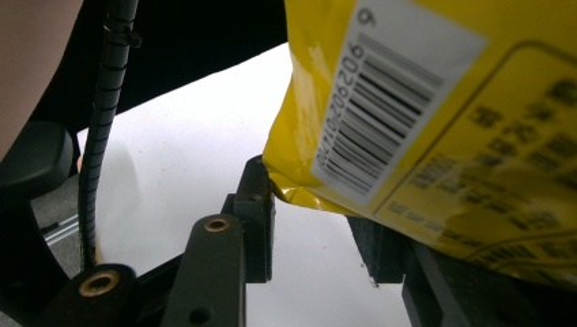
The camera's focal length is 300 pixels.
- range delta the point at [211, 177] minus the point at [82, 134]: -0.082m
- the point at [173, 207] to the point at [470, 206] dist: 0.249m
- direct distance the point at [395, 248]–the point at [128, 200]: 0.263m
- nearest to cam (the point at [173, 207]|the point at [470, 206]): the point at [470, 206]
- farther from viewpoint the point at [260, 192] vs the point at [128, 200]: the point at [128, 200]
